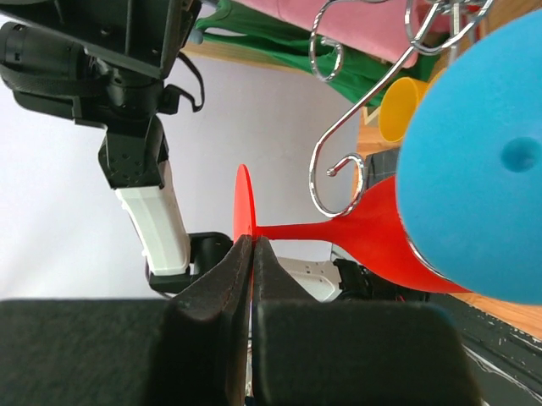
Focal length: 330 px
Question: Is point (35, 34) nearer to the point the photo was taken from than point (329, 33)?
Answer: yes

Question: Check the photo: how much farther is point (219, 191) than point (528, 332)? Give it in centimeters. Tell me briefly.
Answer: Behind point (528, 332), at a greater camera distance, sits point (219, 191), by 47 cm.

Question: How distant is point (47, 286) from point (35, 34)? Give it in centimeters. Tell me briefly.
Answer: The 3D distance between point (35, 34) and point (47, 286) comes to 72 cm.

